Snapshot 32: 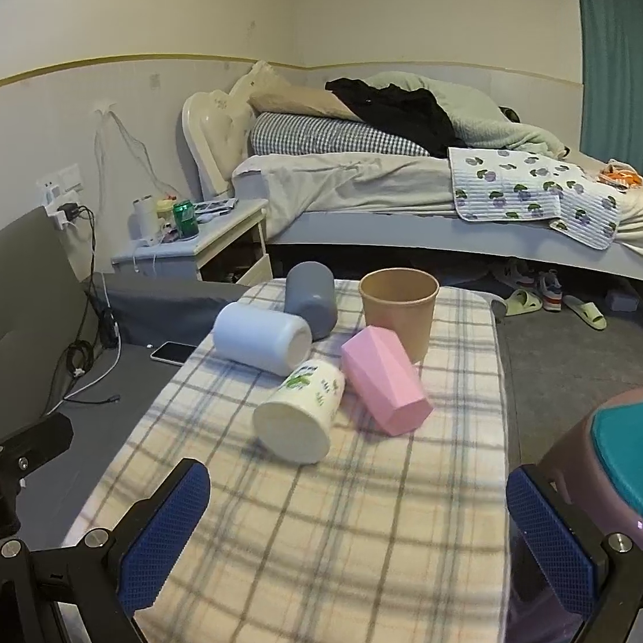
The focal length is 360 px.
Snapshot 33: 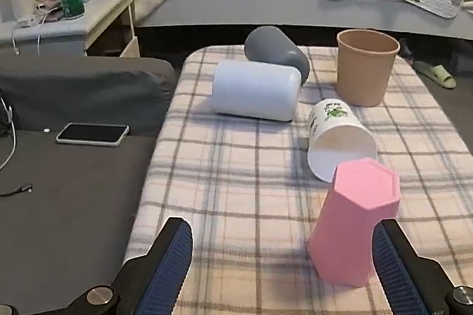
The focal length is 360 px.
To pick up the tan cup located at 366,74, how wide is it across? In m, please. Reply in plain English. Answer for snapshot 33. It's about 0.077 m across.
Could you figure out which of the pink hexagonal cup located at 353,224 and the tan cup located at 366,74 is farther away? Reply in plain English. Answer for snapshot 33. I'd go with the tan cup.
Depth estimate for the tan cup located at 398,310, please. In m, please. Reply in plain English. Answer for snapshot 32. Close to 0.368 m.
